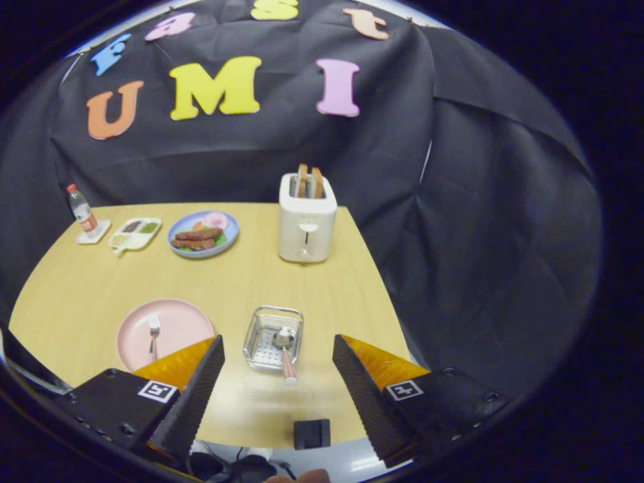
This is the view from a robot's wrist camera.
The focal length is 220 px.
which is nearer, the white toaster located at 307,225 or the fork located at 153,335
The fork is nearer.

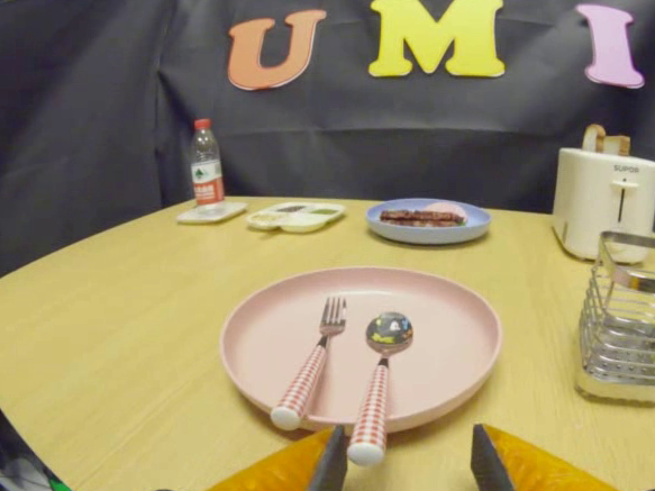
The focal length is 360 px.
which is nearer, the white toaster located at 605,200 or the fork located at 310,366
The fork is nearer.

